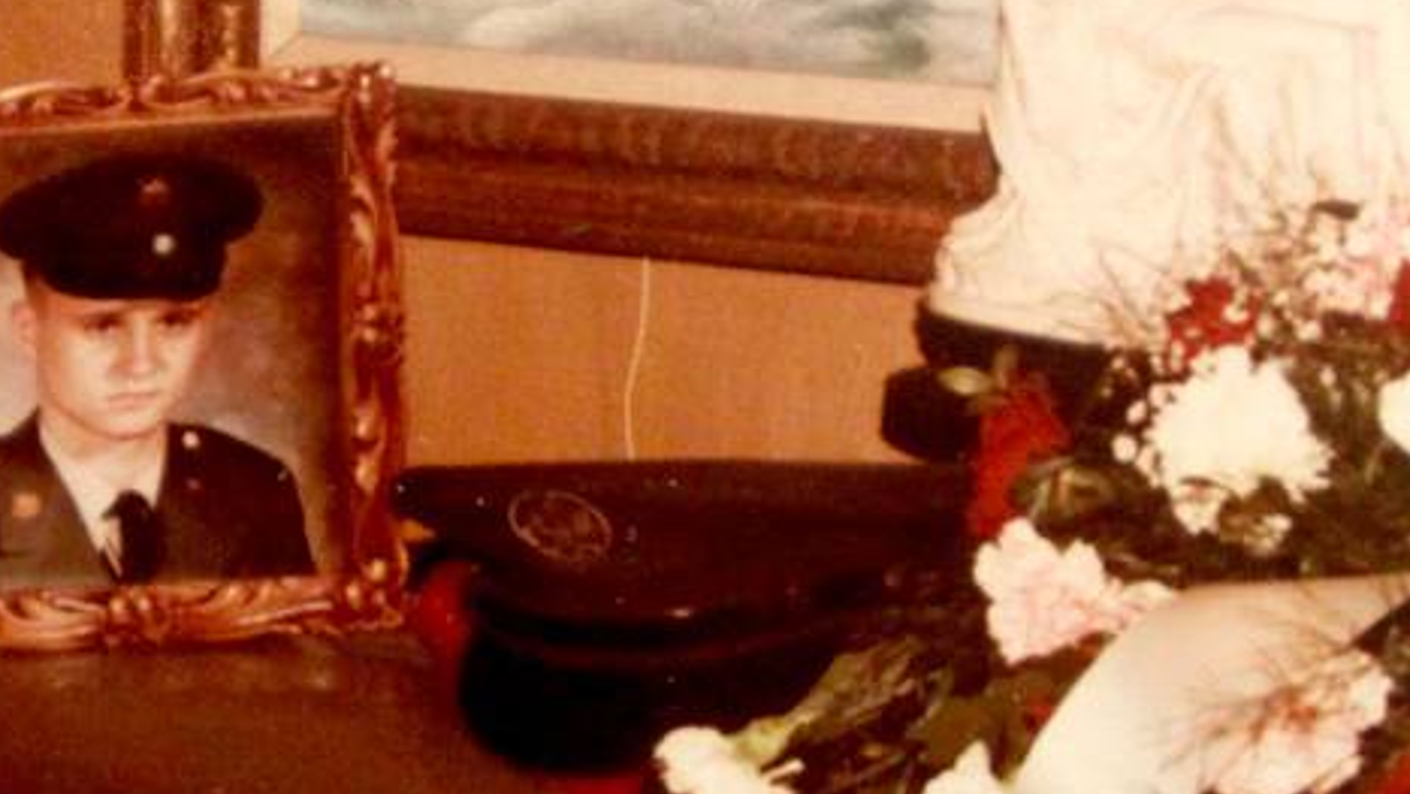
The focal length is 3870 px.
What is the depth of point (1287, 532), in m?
1.69
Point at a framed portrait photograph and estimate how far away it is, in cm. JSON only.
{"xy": [140, 360], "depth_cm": 204.1}
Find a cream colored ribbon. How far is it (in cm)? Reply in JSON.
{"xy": [1148, 762], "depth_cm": 160.4}
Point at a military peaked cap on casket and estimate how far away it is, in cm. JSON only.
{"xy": [668, 587], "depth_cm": 187.1}
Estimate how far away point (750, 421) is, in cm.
223.0
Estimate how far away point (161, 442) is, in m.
2.04
